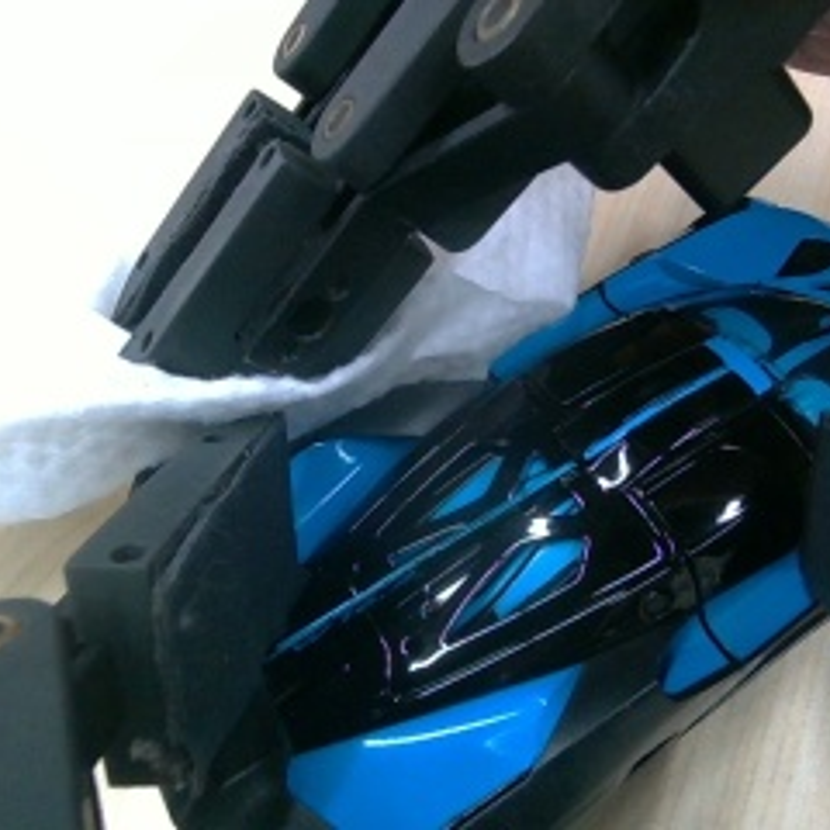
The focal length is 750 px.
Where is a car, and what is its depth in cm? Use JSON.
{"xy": [551, 510], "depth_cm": 9.1}
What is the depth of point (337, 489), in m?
0.099
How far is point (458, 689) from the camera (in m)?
0.083
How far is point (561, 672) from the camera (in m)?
0.085
